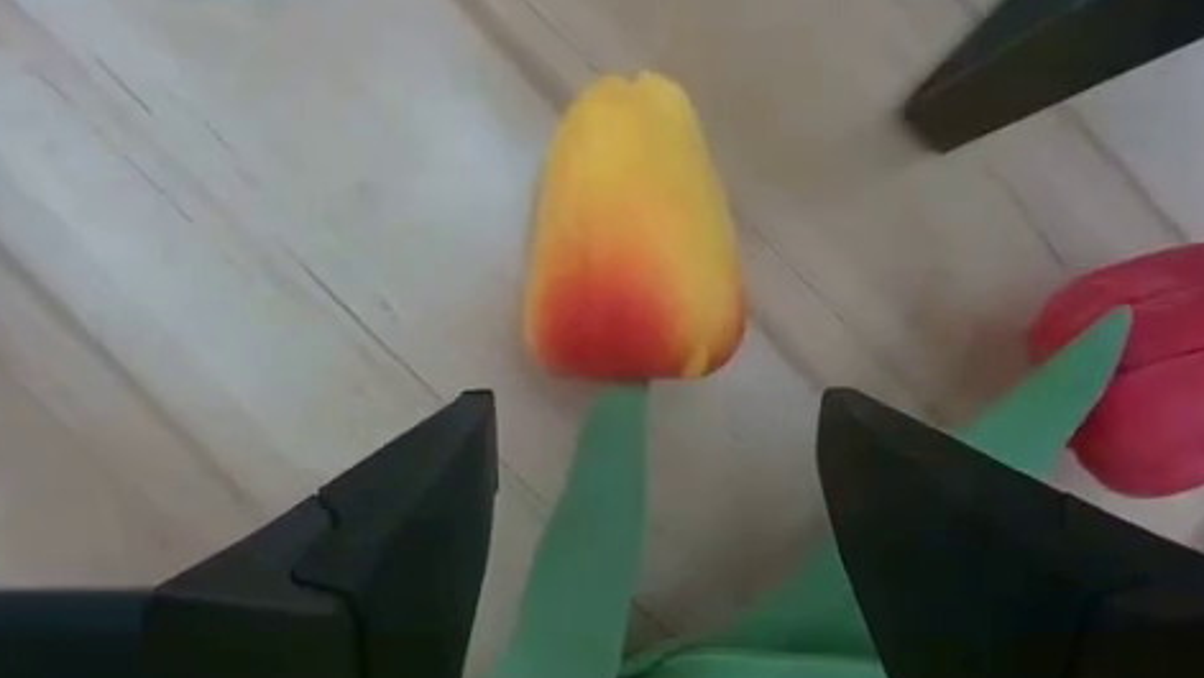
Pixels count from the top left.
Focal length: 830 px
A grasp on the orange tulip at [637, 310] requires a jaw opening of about 3 cm.
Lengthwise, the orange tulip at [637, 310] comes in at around 4 cm.
